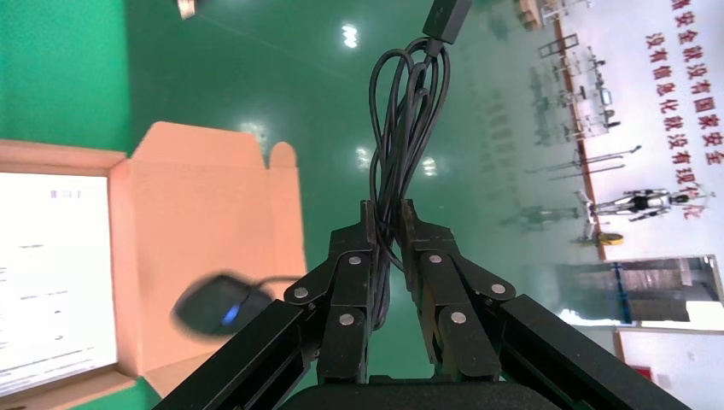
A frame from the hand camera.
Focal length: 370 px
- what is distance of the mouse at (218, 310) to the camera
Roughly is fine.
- 45 centimeters
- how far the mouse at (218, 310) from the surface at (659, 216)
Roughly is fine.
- 422 centimeters
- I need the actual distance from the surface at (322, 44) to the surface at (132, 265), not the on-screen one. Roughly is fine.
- 55 centimeters
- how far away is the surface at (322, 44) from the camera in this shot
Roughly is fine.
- 75 centimeters
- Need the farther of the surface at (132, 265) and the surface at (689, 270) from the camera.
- The surface at (689, 270)
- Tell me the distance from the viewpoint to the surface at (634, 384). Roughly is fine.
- 7 centimeters
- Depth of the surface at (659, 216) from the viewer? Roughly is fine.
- 347 centimeters
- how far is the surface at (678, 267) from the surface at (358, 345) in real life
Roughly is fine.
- 438 centimeters
